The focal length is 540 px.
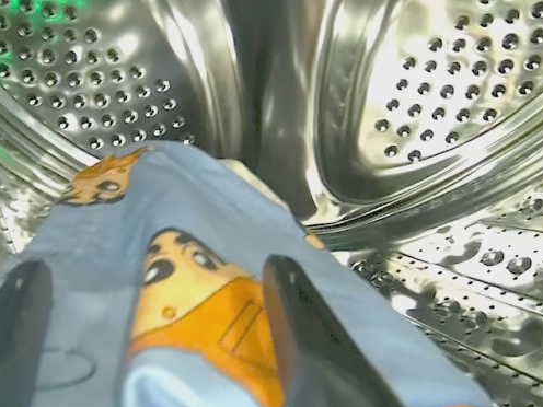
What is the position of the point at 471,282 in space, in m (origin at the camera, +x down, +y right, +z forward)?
(0.048, 0.119, 0.356)

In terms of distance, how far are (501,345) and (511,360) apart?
0.035ft

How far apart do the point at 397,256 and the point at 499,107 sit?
0.392 ft

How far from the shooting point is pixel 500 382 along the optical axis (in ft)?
0.98

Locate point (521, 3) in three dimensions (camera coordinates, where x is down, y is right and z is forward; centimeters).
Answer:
(-11.7, 14.5, 33.6)

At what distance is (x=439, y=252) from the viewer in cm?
38.6

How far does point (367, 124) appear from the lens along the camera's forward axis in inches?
14.83

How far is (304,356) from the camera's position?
0.09m

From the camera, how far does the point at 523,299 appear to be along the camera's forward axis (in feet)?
1.07

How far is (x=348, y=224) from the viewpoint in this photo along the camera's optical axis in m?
0.42

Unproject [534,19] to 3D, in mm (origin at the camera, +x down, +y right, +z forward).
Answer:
(-109, 153, 339)

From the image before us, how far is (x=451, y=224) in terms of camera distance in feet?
1.29

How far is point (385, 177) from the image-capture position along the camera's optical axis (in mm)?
400

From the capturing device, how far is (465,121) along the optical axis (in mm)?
375
